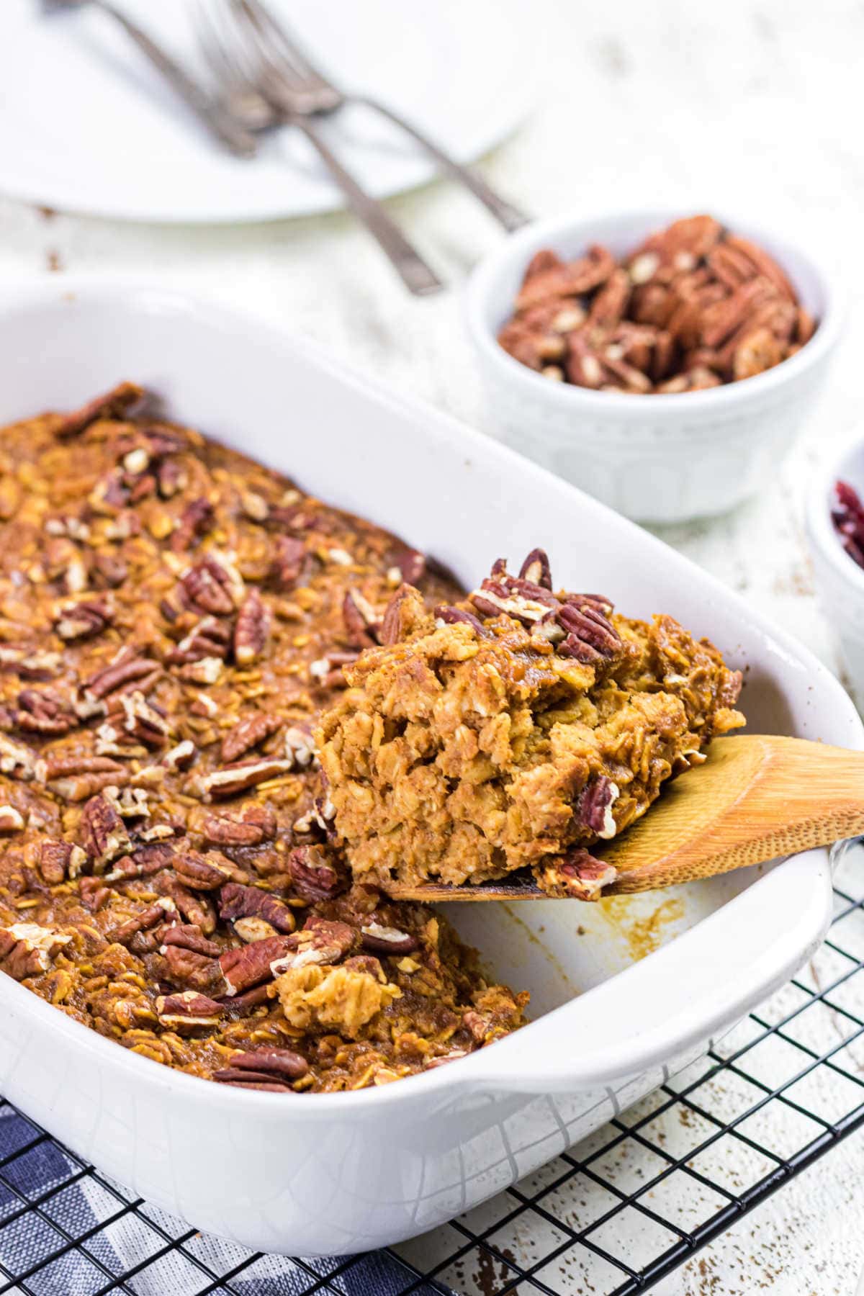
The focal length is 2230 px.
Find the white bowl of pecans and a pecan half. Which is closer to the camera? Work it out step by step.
White bowl of pecans: at (651, 356), depth ≈ 67.4 cm
Pecan half: at (240, 777), depth ≈ 54.4 cm
Compare the depths: 54.4 < 67.4
Answer: pecan half
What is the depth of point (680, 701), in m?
0.505
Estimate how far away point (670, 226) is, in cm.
70.2
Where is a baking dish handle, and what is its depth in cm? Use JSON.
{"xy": [671, 991], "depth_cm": 46.2}
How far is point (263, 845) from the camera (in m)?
0.533
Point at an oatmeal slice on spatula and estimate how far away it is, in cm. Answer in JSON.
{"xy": [512, 736], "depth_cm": 48.9}
